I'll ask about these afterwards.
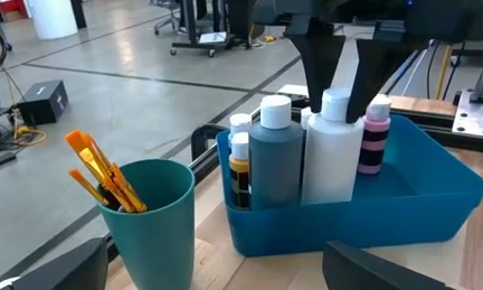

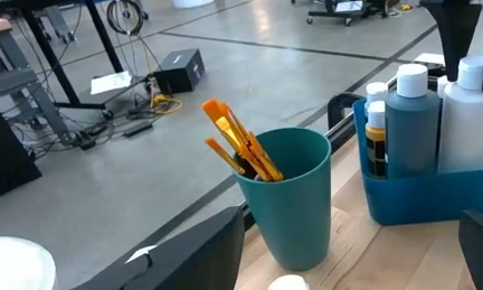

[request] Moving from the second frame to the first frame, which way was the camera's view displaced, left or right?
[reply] right
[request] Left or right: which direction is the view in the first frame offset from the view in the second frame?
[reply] right
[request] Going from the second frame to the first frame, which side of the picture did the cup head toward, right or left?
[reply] left
